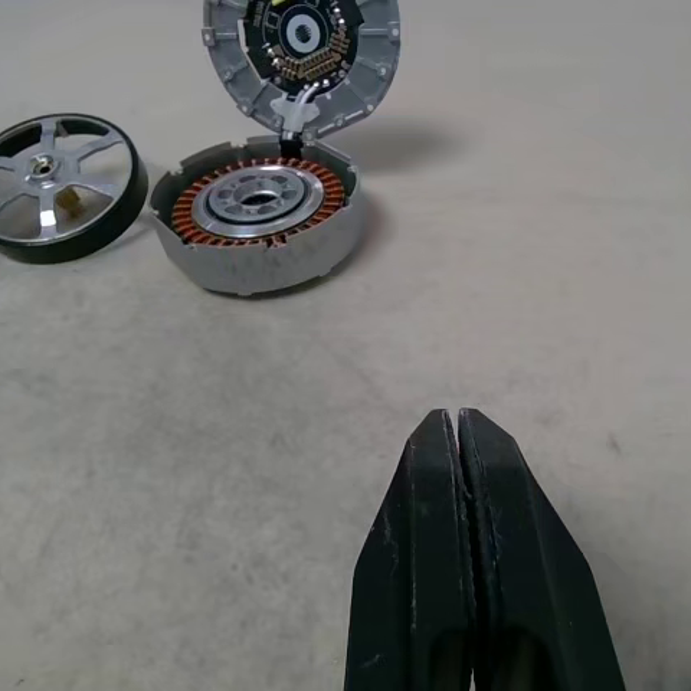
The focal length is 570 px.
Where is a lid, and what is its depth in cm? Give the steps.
Position in the image: (307, 65)
Edge pixels: (216, 69), (395, 69)
Size in pixels = 395 − 216 = 179 px
Physical size ≈ 8.1 cm
Distance = focal length × physical size ÷ size in pixels = 570 × 8.1 ÷ 179 = 25.8 cm
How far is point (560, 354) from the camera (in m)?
0.201
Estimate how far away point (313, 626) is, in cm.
14.4
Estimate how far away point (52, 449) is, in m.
0.188
